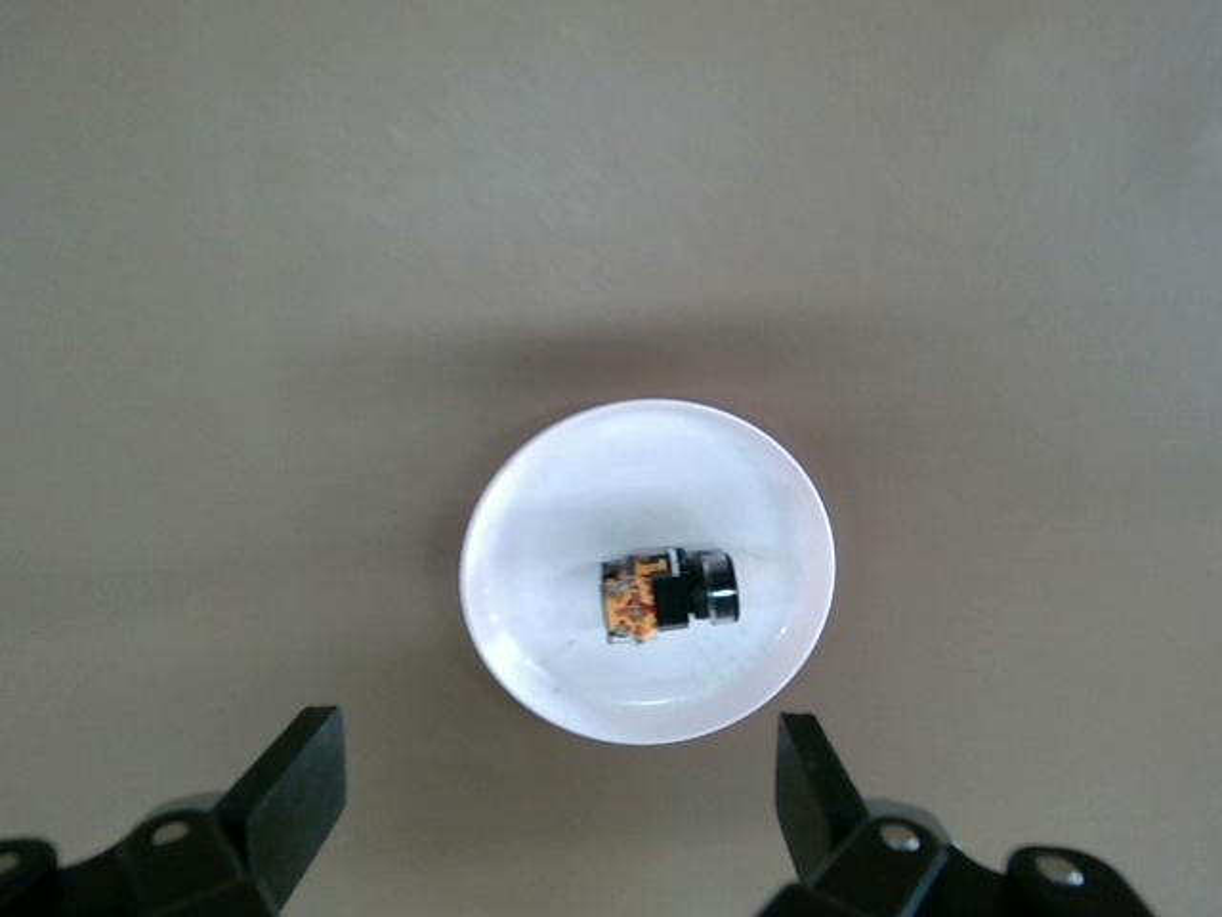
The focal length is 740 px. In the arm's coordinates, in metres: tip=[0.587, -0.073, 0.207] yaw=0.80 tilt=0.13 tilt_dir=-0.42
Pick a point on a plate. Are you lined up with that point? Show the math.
Plate: at (575, 497)
Where the gripper would land: (570, 483)
Offset right in the image ≈ 0.003 m
Offset up in the image ≈ -0.007 m
Image right, in the arm's axes = (cos(yaw), sin(yaw)) = (cos(0.80), sin(0.80)) = (0.697, 0.717)
Image up, in the arm's axes = (-sin(yaw), cos(yaw)) = (-0.717, 0.697)
Move = offset right * image right + offset up * image up = 0.003 * (0.697, 0.717) + (-0.007) * (-0.717, 0.697) = (0.007, -0.003) m
New position = tip + move = (0.587, -0.073) + (0.007, -0.003) = (0.594, -0.076) m
Length of the move = sqrt(0.007^2 + (-0.003)^2) = 0.008 m
Lined up (within 0.02 m)? 0.008 < 0.02, so yes
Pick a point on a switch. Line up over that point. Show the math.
Switch: at (667, 595)
Where the gripper would land: (570, 483)
Offset right in the image ≈ 0.045 m
Offset up in the image ≈ -0.049 m
Image right, in the arm's axes = (cos(yaw), sin(yaw)) = (cos(0.80), sin(0.80)) = (0.697, 0.717)
Image up, in the arm's axes = (-sin(yaw), cos(yaw)) = (-0.717, 0.697)
Move = offset right * image right + offset up * image up = 0.045 * (0.697, 0.717) + (-0.049) * (-0.717, 0.697) = (0.066, -0.002) m
New position = tip + move = (0.587, -0.073) + (0.066, -0.002) = (0.653, -0.075) m
Length of the move = sqrt(0.066^2 + (-0.002)^2) = 0.066 m
Lined up to begin with (within 0.02 m)? 0.066 >= 0.02, so no
